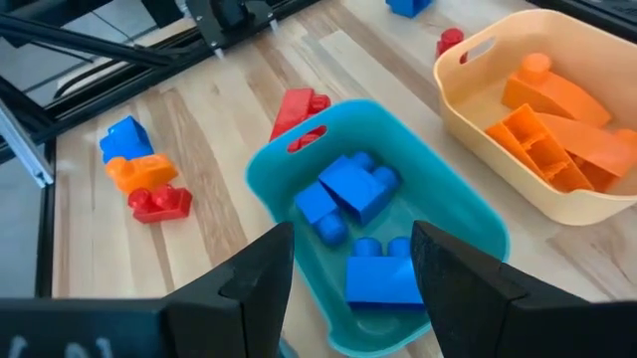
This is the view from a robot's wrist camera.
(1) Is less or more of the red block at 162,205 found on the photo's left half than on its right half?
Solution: more
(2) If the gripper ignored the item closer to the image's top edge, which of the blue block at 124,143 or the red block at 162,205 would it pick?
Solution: the red block
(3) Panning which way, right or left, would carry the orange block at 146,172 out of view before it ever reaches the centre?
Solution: right
